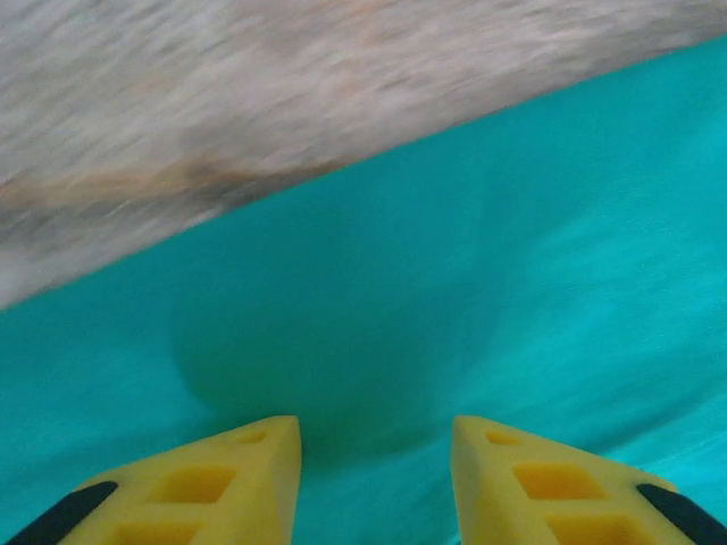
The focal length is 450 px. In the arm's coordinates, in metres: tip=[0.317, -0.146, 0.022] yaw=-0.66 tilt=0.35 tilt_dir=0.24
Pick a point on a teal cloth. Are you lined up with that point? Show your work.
Teal cloth: pixel (454, 284)
Going straight down, the gripper lands at: (369, 426)
Error right in the image ≈ 0.019 m
Error up in the image ≈ 0.031 m
Image right, in the arm's axes = (cos(yaw), sin(yaw)) = (cos(-0.66), sin(-0.66)) = (0.790, -0.613)
Image up, in the arm's axes = (-sin(yaw), cos(yaw)) = (0.613, 0.790)
Move = error right × image right + error up × image up = 0.019 × (0.790, -0.613) + 0.031 × (0.613, 0.790) = (0.034, 0.013) m
Target = tip + move = (0.317, -0.146) + (0.034, 0.013) = (0.351, -0.133) m
Length of the move = √(0.034² + 0.013²) = 0.036 m
Lined up (within 0.02 m)? 0.036 ≥ 0.02, so no
